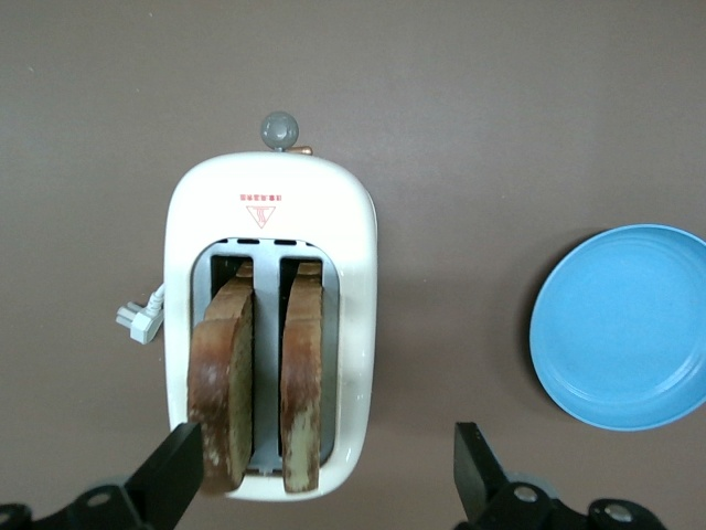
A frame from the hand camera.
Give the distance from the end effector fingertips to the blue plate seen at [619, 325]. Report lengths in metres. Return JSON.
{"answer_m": 0.366}
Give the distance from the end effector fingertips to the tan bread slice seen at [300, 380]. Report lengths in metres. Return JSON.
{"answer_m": 0.038}
